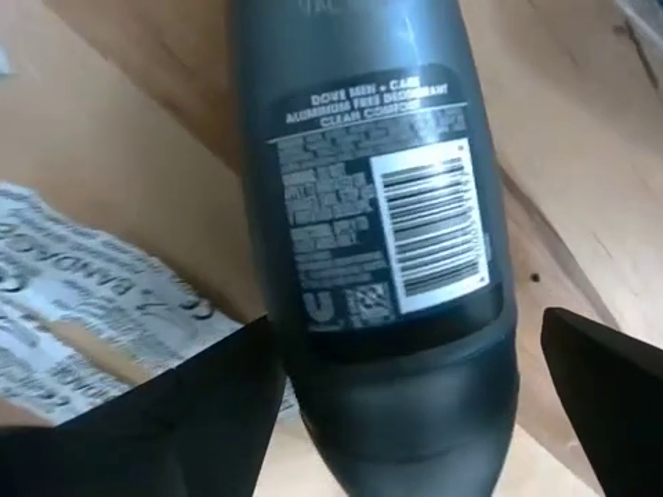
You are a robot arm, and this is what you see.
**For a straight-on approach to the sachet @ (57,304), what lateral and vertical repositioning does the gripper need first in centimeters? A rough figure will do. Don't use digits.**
Left by eight centimetres / up by one centimetre

